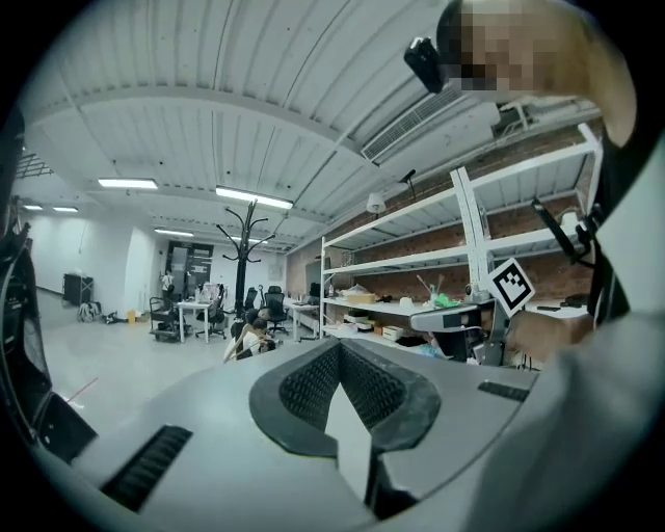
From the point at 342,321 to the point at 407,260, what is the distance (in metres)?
2.17

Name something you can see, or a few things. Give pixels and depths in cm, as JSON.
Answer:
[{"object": "coat rack", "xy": [241, 254], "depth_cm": 87.0}]

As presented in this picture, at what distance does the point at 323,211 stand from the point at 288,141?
6.469ft

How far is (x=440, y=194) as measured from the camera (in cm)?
100.5

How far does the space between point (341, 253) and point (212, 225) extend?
12.987 feet

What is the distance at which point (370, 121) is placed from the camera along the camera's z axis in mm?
1319

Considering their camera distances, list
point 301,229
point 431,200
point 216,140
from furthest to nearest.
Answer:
point 301,229
point 216,140
point 431,200

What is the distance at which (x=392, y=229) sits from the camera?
5.662 feet

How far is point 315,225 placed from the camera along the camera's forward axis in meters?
4.36

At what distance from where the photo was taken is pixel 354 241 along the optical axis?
224.6 centimetres

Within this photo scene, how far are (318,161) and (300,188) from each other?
2.433 feet

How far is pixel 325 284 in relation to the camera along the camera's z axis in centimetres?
268.2

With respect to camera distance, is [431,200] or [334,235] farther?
[334,235]

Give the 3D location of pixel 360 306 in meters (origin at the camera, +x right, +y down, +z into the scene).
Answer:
(0.261, 0.452, 1.625)

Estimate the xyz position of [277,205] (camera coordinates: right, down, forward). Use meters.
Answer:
(-0.938, -0.957, 2.381)

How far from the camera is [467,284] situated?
4.185ft

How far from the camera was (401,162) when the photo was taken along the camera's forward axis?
5.013 ft

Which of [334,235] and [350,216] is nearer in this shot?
[350,216]
